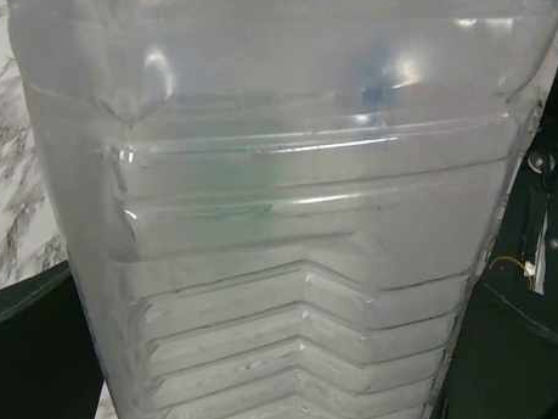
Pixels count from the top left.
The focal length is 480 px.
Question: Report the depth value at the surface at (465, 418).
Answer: That's 114 millimeters.

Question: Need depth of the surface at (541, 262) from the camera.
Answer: 495 millimeters or so.

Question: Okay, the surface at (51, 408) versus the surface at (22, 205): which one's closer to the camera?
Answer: I'd say the surface at (51, 408).

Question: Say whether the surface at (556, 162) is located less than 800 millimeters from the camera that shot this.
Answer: Yep

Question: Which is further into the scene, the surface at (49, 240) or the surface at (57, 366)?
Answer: The surface at (49, 240), it's more distant.

